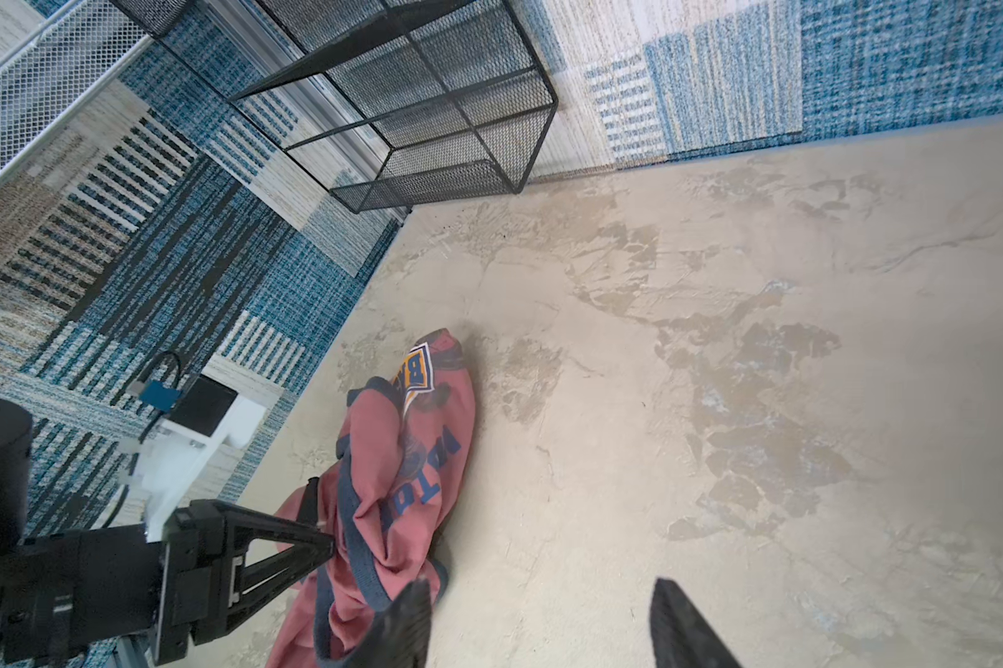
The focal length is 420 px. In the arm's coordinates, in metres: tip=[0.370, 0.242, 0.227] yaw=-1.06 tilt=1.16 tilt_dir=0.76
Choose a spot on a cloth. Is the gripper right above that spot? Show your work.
Cloth: pixel (394, 478)
Where the gripper would land: (712, 658)
Gap right in the image: about -0.207 m
Gap up in the image: about 0.118 m
Image right, in the arm's axes = (cos(yaw), sin(yaw)) = (cos(-1.06), sin(-1.06)) = (0.489, -0.872)
Image up, in the arm's axes = (-sin(yaw), cos(yaw)) = (0.872, 0.489)
Move = gap right * image right + gap up * image up = -0.207 * (0.489, -0.872) + 0.118 * (0.872, 0.489) = (0.002, 0.238) m
Target = tip + move = (0.370, 0.242) + (0.002, 0.238) = (0.372, 0.480) m
Distance to move = sqrt(0.002^2 + 0.238^2) = 0.238 m
Lined up (within 0.02 m)? 0.238 >= 0.02, so no
